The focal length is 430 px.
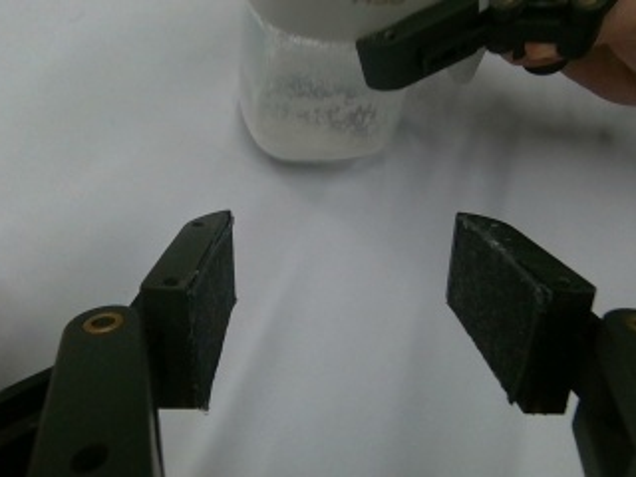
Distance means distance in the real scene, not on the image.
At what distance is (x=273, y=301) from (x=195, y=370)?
10.4 centimetres

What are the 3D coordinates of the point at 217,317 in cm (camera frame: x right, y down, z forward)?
(-2.1, 1.6, 8.9)

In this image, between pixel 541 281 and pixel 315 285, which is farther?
pixel 315 285

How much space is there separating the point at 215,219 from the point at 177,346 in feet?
0.119

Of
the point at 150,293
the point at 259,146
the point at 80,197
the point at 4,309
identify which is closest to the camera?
the point at 150,293

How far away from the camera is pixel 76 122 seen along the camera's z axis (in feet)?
0.643

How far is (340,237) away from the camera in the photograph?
0.657ft

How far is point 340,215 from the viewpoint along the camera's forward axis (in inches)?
8.12

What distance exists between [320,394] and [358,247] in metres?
0.068

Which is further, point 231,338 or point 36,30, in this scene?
point 36,30

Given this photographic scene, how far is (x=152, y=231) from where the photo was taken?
179 mm

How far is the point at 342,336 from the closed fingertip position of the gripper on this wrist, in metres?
0.077

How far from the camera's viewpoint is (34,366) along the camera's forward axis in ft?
0.474

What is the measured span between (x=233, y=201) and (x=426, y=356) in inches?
4.24

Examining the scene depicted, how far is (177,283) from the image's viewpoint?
72 millimetres

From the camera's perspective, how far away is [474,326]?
96mm

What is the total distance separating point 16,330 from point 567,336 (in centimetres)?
16.8

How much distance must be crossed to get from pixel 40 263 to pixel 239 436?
100 millimetres

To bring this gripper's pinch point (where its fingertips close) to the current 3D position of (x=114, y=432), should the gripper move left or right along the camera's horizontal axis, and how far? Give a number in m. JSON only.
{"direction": "left", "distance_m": 0.028}

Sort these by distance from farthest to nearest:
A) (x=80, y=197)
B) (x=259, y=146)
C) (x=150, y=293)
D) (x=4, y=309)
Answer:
(x=259, y=146)
(x=80, y=197)
(x=4, y=309)
(x=150, y=293)

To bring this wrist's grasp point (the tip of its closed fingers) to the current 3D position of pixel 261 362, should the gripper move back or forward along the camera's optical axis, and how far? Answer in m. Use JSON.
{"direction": "forward", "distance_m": 0.053}

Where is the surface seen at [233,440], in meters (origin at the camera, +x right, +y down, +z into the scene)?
(-0.030, 0.071, 0.150)

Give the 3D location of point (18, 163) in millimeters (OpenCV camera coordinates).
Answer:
(-129, -32, 179)

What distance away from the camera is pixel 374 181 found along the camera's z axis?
0.221 meters

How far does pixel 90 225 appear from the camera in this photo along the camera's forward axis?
6.84 inches

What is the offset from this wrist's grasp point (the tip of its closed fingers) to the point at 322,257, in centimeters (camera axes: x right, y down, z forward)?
(-0.3, 0.6, 8.1)
